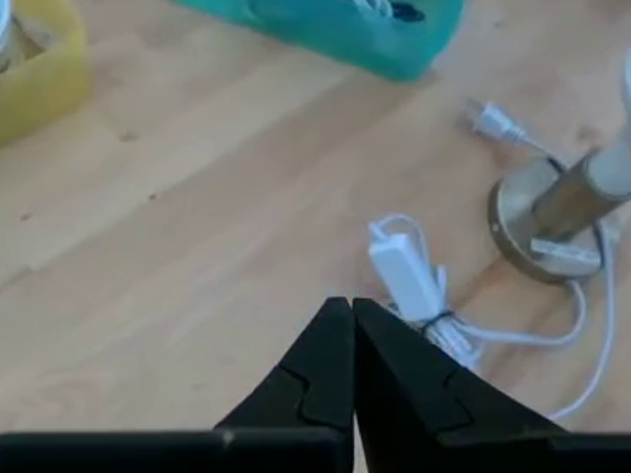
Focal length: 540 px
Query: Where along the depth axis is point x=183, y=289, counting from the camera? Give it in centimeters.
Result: 35.0 cm
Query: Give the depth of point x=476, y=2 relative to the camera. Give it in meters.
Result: 0.499 m
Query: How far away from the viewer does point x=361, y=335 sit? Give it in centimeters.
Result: 8.9 cm
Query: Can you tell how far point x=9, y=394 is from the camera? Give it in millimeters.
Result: 309 mm
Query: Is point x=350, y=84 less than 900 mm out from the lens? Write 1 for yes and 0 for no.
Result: 1
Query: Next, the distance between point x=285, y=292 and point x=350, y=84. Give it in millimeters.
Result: 185 mm
